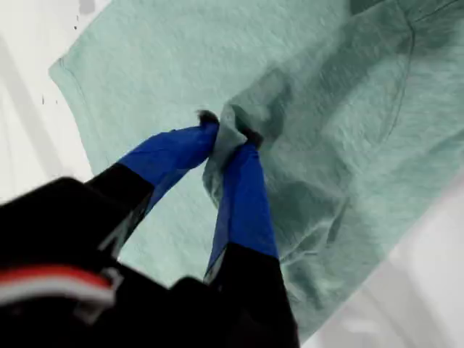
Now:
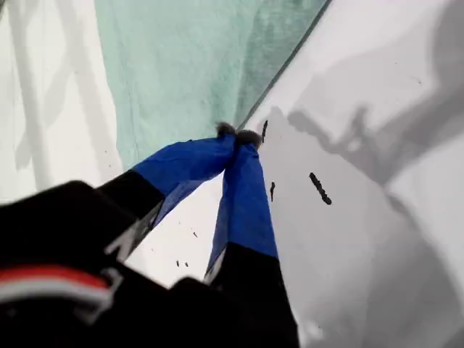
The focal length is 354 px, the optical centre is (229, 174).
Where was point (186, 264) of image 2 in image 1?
out of view
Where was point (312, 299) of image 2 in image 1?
out of view
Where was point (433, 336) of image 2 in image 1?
out of view
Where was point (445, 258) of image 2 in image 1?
out of view
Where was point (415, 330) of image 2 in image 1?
out of view
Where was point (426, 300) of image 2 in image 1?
out of view
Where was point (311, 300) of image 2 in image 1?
out of view
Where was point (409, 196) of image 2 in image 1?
out of view
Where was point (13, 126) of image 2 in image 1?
out of view
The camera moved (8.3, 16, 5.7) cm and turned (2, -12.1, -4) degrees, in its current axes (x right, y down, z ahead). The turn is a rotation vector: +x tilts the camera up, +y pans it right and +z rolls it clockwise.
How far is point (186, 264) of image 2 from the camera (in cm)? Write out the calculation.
Match in image 1: out of view, so can't triangulate
Depth by eye ≈ 28.9 cm
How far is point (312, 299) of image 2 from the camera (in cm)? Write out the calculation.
Match in image 1: out of view, so can't triangulate
Depth by eye ≈ 21.1 cm
